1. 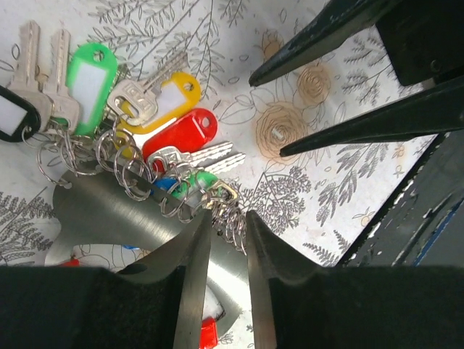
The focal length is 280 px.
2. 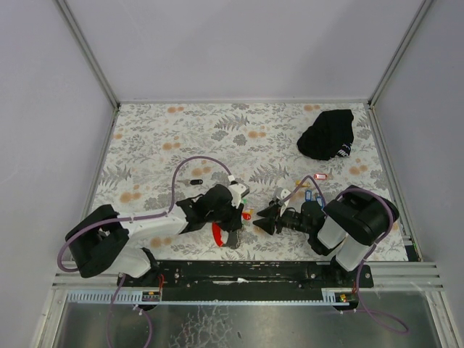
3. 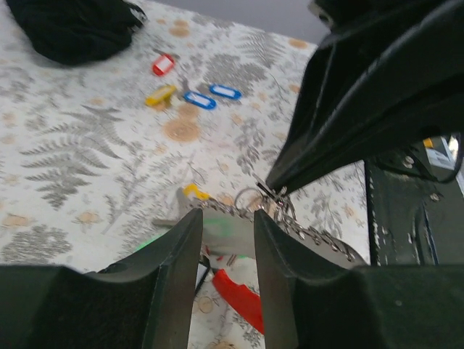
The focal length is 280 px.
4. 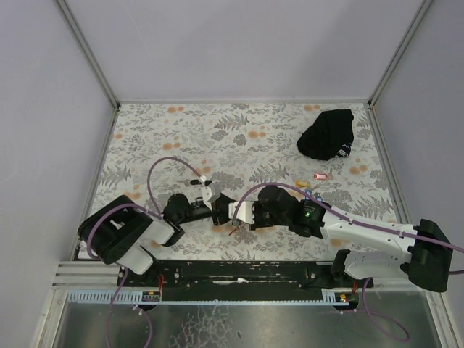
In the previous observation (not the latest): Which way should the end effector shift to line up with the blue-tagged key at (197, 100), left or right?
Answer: Left
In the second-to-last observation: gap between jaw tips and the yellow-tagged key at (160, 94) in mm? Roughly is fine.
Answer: Approx. 275 millimeters
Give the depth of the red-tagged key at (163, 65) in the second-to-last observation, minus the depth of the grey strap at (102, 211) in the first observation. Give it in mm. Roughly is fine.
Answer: 279 millimeters
